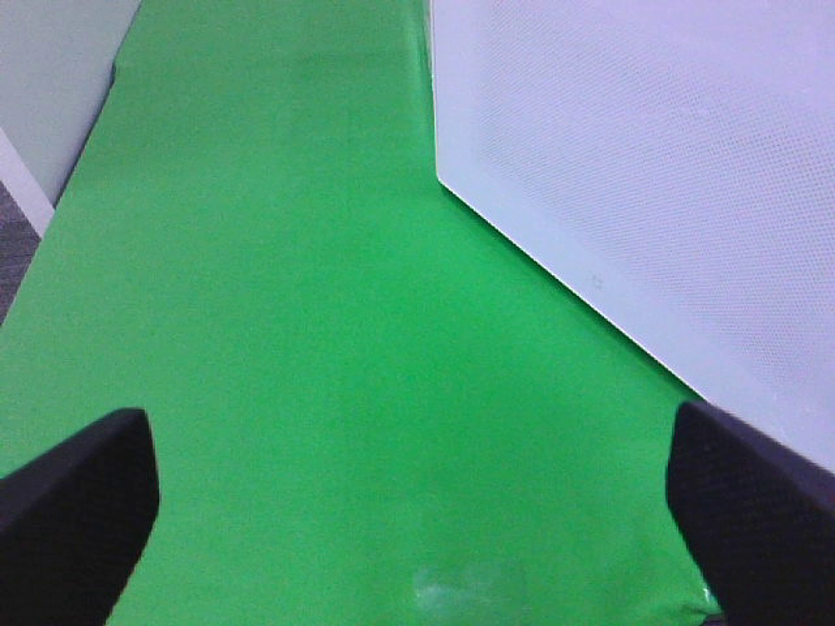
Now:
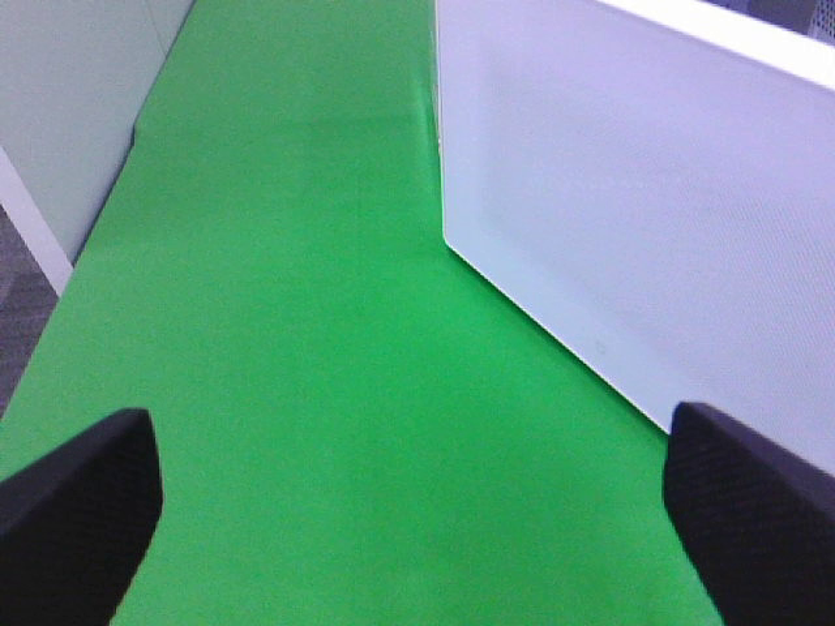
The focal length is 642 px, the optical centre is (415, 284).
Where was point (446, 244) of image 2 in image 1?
[439, 181]
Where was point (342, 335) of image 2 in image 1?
[332, 274]
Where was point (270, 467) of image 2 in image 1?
[261, 405]
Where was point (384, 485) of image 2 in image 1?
[376, 421]
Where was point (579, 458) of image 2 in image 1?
[574, 391]
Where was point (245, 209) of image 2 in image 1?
[231, 148]
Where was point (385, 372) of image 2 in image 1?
[377, 310]
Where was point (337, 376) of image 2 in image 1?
[328, 314]
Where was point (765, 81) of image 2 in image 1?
out of view
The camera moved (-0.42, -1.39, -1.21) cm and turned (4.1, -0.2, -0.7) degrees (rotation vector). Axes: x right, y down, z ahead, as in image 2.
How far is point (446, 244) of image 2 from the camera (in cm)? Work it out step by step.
Same point in image 1: (439, 181)
Lens distortion: small
Corrected for the turn = (439, 181) rotated by (-4.1, 0.2, 0.7) degrees = (442, 228)
Disparity in y = 228 - 244 = -16 px
Pixels from centre = 228 - 284 = -56 px
Depth = (focal length · move down - pixels from centre · move ahead) / disparity = (642 · (-1.39) - (-56) · (-1.21)) / (-16) = (-892.38 - 67.76) / (-16) = -960.14 / (-16) = 60.0 cm
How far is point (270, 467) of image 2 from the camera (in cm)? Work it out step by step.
Same point in image 1: (261, 405)
Lens distortion: small
Corrected for the turn = (261, 405) rotated by (-4.1, 0.2, 0.7) degrees = (259, 451)
Disparity in y = 451 - 467 = -16 px
Pixels from centre = 451 - 284 = 167 px
Depth = (focal length · move down - pixels from centre · move ahead) / disparity = (642 · (-1.39) - 167 · (-1.21)) / (-16) = (-892.38 - (-202.07)) / (-16) = -690.31 / (-16) = 43.1 cm
